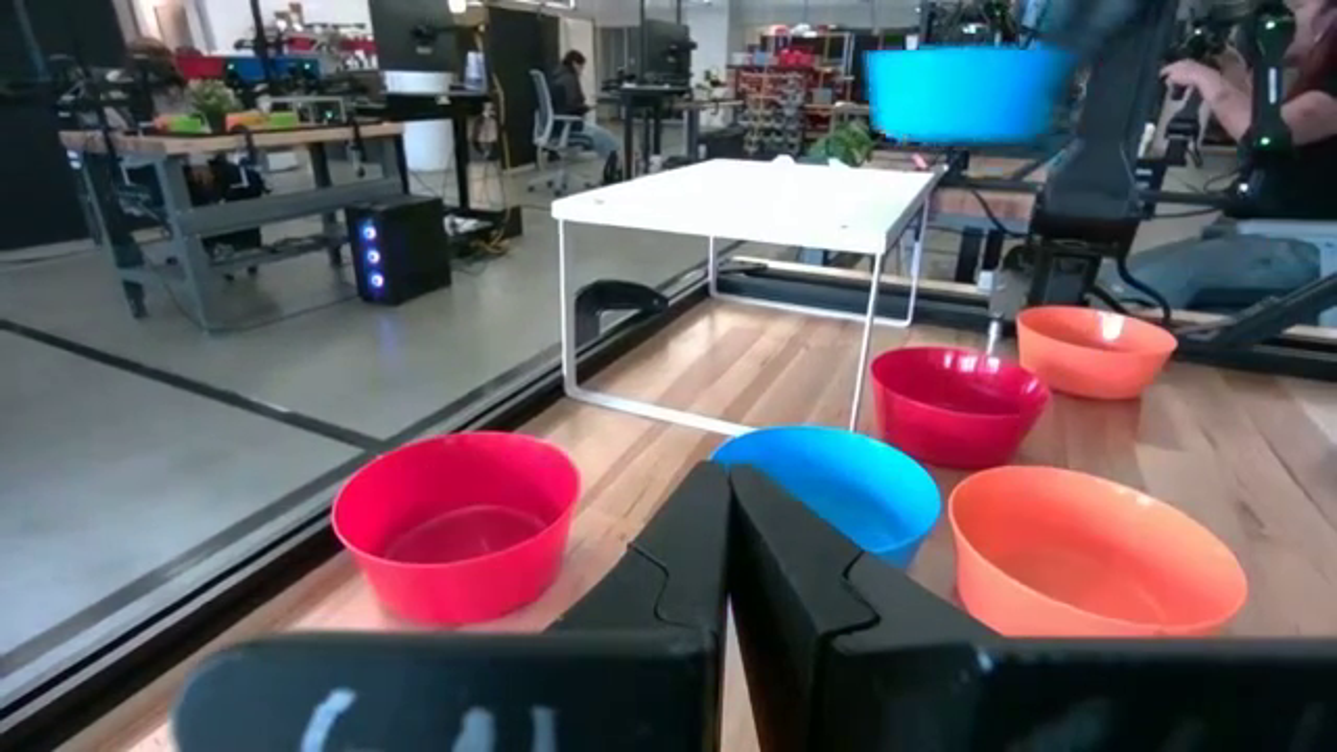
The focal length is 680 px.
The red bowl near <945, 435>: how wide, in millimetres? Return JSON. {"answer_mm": 99}
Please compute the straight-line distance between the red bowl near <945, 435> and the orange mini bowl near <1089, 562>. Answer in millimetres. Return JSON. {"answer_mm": 111}
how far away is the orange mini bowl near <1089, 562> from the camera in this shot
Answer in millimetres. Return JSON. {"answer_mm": 347}
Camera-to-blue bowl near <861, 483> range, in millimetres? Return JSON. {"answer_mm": 385}
